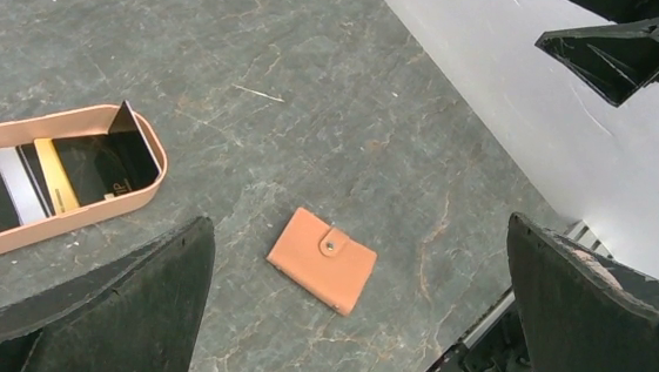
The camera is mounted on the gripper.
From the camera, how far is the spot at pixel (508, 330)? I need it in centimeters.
62.1 centimeters
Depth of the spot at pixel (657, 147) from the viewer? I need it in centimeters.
70.9 centimeters
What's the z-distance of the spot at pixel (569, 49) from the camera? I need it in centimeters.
37.5 centimeters
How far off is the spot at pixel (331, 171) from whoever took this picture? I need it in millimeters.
640 millimeters
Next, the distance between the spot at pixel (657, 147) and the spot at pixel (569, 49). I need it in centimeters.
45.0 centimeters
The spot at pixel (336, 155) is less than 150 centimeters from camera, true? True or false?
True
